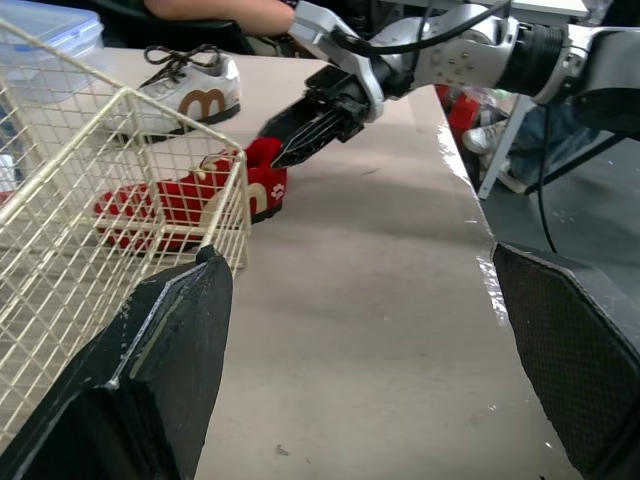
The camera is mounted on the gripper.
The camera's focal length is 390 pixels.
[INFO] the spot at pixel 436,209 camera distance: 38 cm.
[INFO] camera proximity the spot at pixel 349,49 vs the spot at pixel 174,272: The spot at pixel 174,272.
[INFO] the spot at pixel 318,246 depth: 34 cm.
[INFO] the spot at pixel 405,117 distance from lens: 51 cm.
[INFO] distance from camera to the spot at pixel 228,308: 10 cm.
